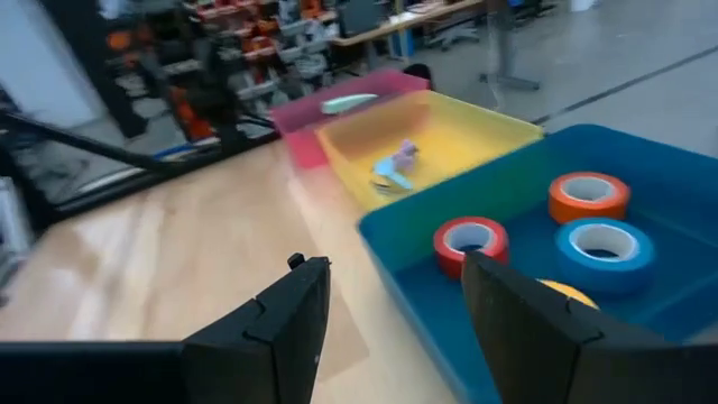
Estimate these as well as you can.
is the spot at [622, 293] nearer to camera compared to the spot at [528, 66] Yes
Identify the one closer to the camera: the spot at [248, 37] or the spot at [119, 175]. The spot at [119, 175], I think.
Say which is nearer to the lens: the spot at [688, 25] or the spot at [126, 303]. The spot at [126, 303] is closest.
